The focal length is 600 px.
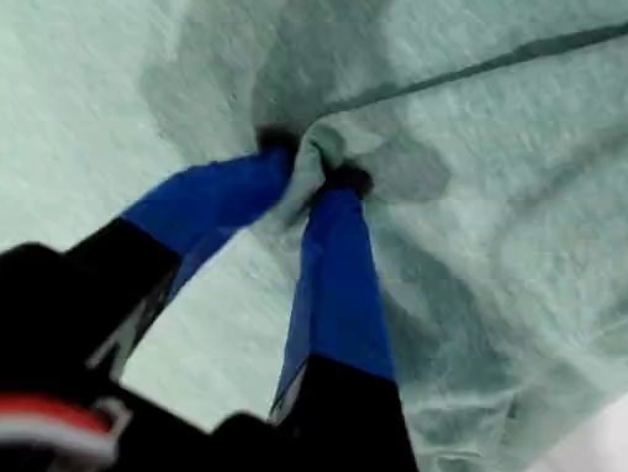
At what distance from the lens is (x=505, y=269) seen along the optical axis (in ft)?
0.520

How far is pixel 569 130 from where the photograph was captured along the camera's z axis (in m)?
0.138

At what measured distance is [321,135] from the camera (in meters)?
0.156

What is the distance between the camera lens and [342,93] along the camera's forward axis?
0.162 metres

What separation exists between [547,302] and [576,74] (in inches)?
2.37

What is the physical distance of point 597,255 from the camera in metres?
0.151

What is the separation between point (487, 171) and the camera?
14.4cm

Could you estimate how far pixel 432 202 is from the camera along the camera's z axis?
0.511 ft

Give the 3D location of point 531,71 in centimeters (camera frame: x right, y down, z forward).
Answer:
(4.7, -3.5, 13.1)

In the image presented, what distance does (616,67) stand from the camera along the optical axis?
0.131 m

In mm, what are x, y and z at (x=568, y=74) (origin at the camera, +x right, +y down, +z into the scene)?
(55, -35, 133)

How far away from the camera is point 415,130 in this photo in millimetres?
152

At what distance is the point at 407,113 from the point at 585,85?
0.040m

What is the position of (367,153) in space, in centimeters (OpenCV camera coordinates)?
(1.4, -2.1, 15.6)

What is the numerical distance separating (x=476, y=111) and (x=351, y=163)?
0.035m
